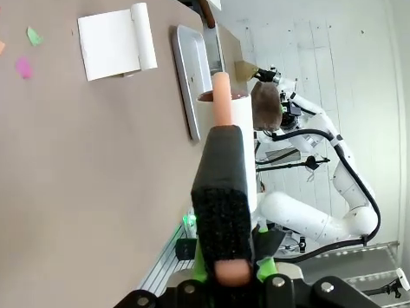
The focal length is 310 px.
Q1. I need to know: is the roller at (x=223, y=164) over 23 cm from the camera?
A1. nope

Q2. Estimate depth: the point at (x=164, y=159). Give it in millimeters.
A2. 707 mm.

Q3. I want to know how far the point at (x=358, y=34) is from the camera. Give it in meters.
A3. It's roughly 3.407 m from the lens.

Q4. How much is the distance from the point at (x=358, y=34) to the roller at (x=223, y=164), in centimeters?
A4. My estimate is 409.2 cm.

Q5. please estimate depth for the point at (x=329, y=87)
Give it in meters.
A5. The point at (x=329, y=87) sits about 3.687 m away.

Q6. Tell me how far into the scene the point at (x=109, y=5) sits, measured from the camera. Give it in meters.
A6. Roughly 0.524 m from the viewpoint.

